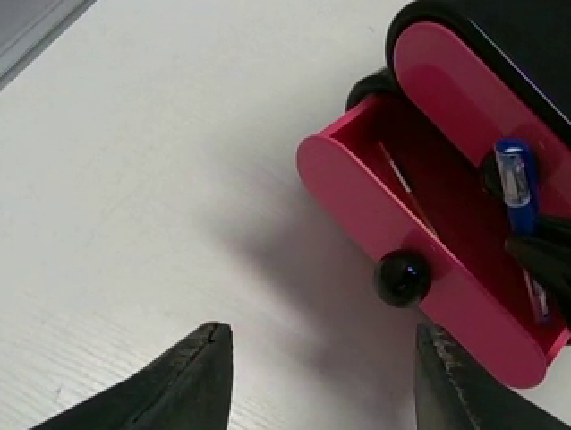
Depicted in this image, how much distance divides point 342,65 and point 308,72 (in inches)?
1.24

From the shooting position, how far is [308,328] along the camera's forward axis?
0.436 metres

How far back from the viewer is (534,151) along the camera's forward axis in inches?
13.33

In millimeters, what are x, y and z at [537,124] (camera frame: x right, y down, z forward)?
(121, -43, 331)

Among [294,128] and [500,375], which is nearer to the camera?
[500,375]

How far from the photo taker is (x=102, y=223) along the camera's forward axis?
0.431 m

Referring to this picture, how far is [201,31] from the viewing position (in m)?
0.528

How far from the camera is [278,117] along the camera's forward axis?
51.1 centimetres

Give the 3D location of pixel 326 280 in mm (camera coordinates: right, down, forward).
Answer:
(27, 43, 456)

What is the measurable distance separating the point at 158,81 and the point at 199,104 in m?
0.032

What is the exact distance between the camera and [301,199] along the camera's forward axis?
1.579 ft

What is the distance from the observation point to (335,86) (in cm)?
54.1

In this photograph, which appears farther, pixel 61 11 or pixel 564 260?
pixel 61 11

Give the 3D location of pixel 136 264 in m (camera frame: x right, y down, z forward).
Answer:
(-0.087, 0.029, 0.424)

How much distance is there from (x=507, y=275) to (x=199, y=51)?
273 millimetres

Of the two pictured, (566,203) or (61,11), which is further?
(61,11)

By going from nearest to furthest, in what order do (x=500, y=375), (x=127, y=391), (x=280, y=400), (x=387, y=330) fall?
(x=127, y=391) < (x=500, y=375) < (x=280, y=400) < (x=387, y=330)

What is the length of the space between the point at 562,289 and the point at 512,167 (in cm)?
6.7

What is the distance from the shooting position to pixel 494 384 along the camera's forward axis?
0.339 ft

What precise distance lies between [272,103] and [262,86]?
0.050 feet

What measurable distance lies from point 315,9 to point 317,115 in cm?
10.7

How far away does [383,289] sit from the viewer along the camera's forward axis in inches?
14.05

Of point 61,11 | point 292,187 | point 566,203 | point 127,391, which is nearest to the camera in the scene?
point 127,391
